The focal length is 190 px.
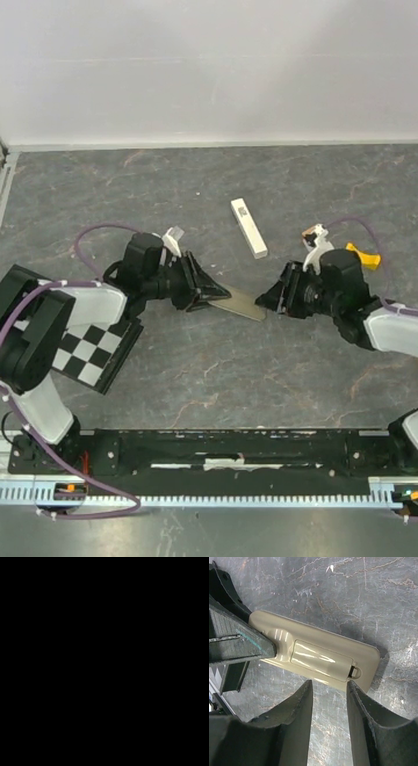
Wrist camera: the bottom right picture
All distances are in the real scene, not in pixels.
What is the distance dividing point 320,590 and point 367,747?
7.88 inches

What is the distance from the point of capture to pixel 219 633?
186mm

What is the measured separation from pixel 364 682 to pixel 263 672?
227mm

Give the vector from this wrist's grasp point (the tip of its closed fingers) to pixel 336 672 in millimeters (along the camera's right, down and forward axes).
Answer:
(7, -7, 18)

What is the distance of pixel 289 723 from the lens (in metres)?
0.07

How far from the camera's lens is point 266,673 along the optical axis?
34.0cm

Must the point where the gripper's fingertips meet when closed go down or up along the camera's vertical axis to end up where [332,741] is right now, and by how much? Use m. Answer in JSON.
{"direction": "down", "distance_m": 0.079}

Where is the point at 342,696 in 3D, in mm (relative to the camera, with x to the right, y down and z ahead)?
(33, 40, 210)

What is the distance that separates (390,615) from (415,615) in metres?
0.02

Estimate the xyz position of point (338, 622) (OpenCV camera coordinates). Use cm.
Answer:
(2.8, -4.3, 20.7)

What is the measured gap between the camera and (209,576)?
0.21 metres

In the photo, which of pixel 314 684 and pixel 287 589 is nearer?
pixel 314 684

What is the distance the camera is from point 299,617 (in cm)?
25.8

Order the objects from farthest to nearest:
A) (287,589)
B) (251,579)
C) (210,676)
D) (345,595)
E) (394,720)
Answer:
1. (210,676)
2. (251,579)
3. (287,589)
4. (345,595)
5. (394,720)

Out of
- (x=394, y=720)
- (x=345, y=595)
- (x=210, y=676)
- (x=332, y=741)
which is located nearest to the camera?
(x=394, y=720)

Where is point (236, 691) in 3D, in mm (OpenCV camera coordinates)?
(-175, 70, 453)

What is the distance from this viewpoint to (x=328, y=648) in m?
0.17

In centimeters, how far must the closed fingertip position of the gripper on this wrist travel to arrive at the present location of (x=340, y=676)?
2.1

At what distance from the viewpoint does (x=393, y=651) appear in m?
0.16

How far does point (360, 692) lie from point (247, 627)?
0.12 metres

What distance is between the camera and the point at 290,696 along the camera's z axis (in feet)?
0.36

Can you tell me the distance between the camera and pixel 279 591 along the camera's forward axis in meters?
0.29

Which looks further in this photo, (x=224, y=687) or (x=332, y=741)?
(x=224, y=687)

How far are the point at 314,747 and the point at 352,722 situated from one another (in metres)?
0.17

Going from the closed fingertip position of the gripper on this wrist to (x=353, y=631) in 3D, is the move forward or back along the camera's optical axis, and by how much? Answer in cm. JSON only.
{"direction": "forward", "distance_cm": 4.3}

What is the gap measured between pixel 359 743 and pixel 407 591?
13.1 cm

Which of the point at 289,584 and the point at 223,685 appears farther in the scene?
the point at 223,685
